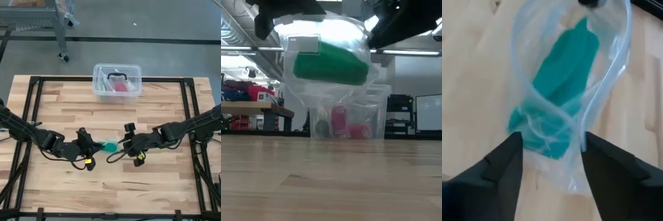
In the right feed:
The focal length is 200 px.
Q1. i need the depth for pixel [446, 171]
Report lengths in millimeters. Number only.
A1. 213

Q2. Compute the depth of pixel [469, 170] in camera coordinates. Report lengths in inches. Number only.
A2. 2.4

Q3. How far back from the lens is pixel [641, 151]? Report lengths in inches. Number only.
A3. 13.5

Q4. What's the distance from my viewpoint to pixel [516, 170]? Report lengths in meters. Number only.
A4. 0.085

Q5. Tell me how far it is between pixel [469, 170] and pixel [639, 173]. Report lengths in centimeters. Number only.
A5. 5.4

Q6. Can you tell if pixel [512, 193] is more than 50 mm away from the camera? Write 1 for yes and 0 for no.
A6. 1

